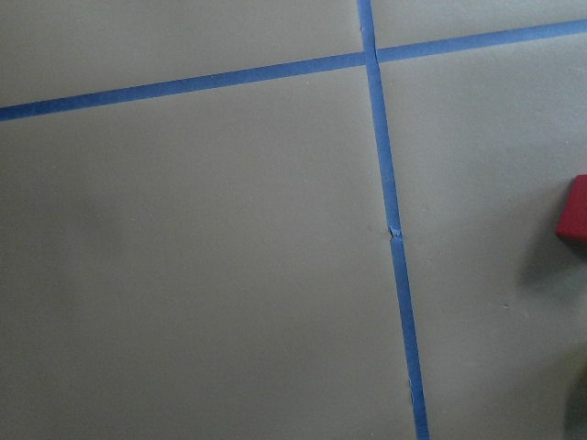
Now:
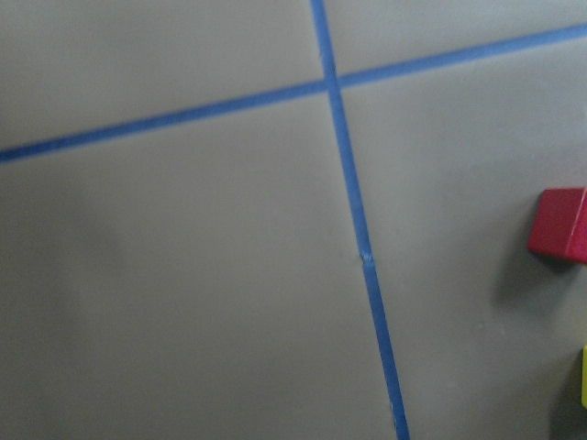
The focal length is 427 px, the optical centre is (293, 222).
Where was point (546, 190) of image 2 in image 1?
[578, 175]
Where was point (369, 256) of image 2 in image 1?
[397, 230]
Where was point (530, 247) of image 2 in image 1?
[559, 232]
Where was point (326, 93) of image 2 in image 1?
[364, 65]
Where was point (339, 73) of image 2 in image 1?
[379, 46]
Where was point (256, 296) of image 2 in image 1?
[282, 264]
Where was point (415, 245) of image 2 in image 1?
[444, 222]
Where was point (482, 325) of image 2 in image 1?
[506, 307]
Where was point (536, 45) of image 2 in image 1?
[577, 30]
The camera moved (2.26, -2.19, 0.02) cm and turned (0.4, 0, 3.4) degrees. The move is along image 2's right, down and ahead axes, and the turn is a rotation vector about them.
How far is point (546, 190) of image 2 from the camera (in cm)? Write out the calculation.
In image 1: (578, 175)
Lens distortion: small
Without the rotation = (578, 175) rotated by (-0.4, 0, -3.4) degrees = (575, 161)
Disparity in x = 575 - 546 = 29 px
Pixels from centre = 575 - 293 = 282 px
Depth = (focal length · move right - pixels from centre · move ahead) / disparity = (427 · 2.26 - 282 · 0.02) / 29 = (965.02 - 5.64) / 29 = 959.38 / 29 = 33.1 cm
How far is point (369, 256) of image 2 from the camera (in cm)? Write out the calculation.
In image 1: (397, 230)
Lens distortion: small
Without the rotation = (397, 230) rotated by (-0.4, 0, -3.4) degrees = (397, 227)
Disparity in y = 227 - 256 = -29 px
Pixels from centre = 227 - 222 = 5 px
Depth = (focal length · move down - pixels from centre · move ahead) / disparity = (427 · (-2.19) - 5 · 0.02) / (-29) = (-935.13 - 0.1) / (-29) = -935.23 / (-29) = 32.2 cm
